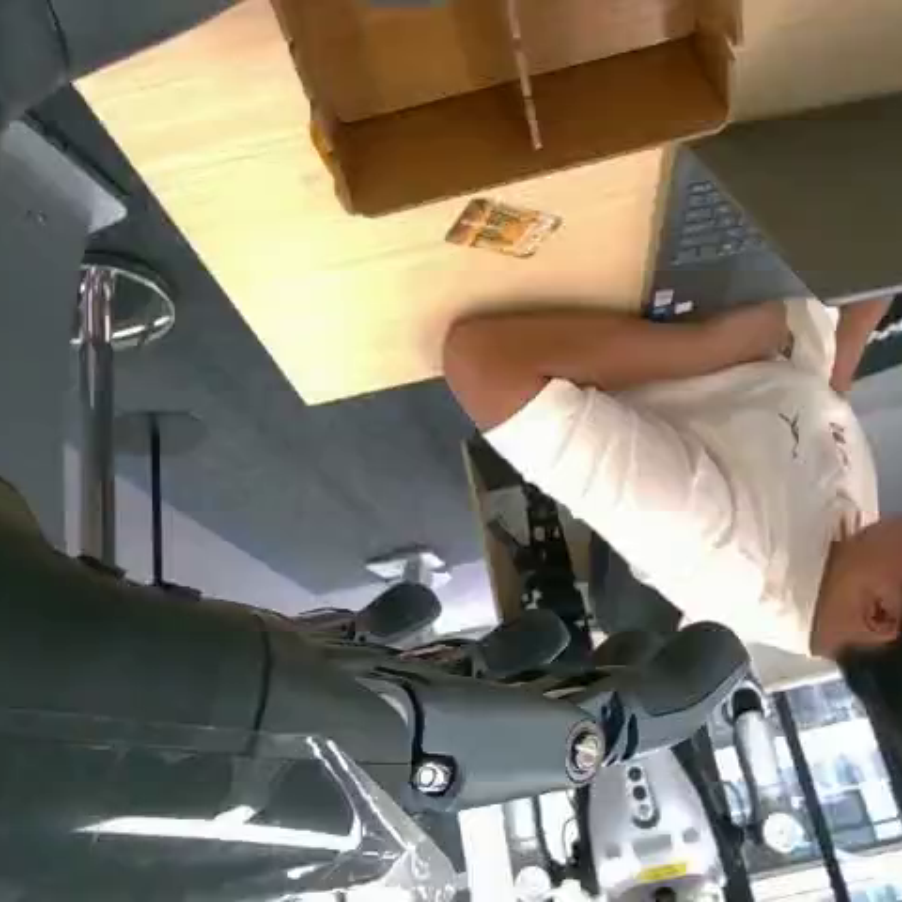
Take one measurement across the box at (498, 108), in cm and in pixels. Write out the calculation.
Physical size ~ 20.8 cm
Opposite edges: (312, 108), (728, 108)
Size in pixels = 728 - 312 = 416 px
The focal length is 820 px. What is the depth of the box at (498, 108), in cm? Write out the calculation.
Depth = focal length * physical size / size in pixels = 820 * 20.8 / 416 = 41.0 cm
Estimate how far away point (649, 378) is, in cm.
80.9
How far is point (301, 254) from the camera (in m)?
0.616
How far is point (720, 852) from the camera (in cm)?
178.5
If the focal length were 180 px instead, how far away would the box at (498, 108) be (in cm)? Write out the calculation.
Depth = focal length * physical size / size in pixels = 180 * 20.8 / 416 = 9.0 cm
